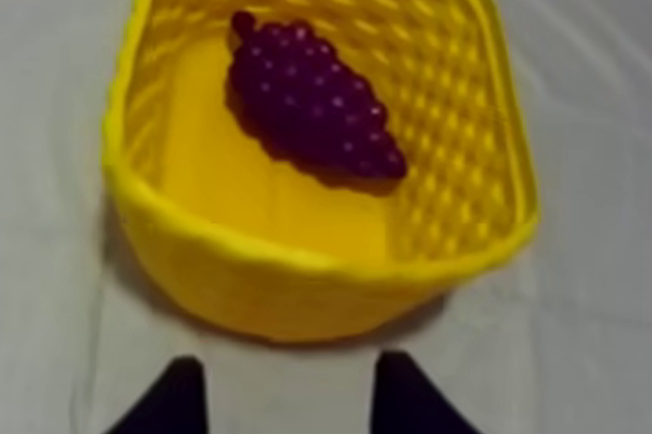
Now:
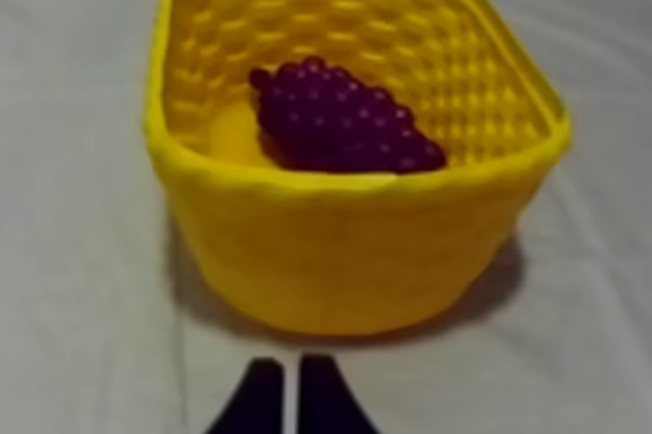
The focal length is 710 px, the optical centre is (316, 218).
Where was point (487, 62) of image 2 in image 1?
[479, 91]
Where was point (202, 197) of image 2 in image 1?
[145, 224]
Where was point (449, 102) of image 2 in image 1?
[428, 106]
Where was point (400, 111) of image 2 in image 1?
[375, 108]
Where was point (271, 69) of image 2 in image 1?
[257, 17]
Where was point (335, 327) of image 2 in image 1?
[250, 327]
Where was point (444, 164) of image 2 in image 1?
[403, 172]
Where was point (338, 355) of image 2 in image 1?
[248, 356]
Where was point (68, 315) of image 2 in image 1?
out of view
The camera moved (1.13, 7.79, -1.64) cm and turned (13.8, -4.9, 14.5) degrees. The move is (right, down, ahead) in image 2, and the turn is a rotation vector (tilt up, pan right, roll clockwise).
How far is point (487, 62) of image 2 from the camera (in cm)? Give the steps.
Same point in image 1: (479, 91)
Lens distortion: too large to triangulate
Depth by eye ≈ 35.5 cm
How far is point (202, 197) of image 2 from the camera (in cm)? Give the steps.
Same point in image 1: (145, 224)
Lens distortion: small
With the camera's turn undone = (145, 224) rotated by (-13.8, 4.9, -14.5) degrees = (231, 432)
Shift in y = 432 - 197 = 235 px
Pixels from centre = 432 - 218 = 214 px
Depth = (focal length * move down - pixels from centre * move ahead) / shift = (710 * 7.79 - 214 * (-1.64)) / 235 = (5530.9 - (-350.96)) / 235 = 5881.86 / 235 = 25.0 cm
